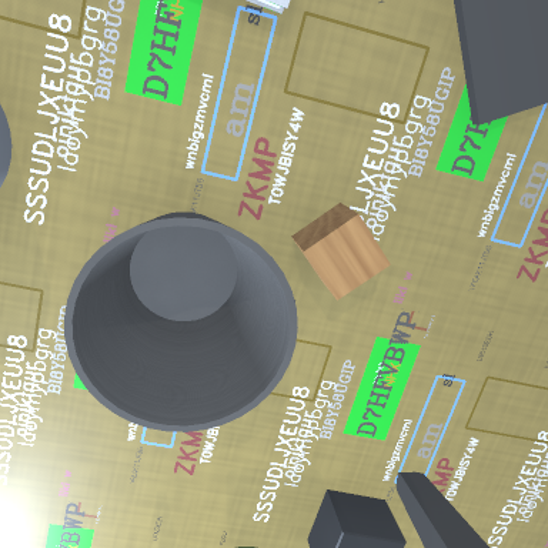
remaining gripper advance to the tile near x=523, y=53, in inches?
around 6.5 inches
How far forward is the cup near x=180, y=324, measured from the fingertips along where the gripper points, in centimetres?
around 16.5 centimetres
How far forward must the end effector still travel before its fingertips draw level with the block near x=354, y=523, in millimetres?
around 151 millimetres
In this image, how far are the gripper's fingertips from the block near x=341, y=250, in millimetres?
around 158 millimetres
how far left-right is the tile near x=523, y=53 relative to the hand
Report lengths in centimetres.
15.6 centimetres right
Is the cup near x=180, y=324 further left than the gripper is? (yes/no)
yes
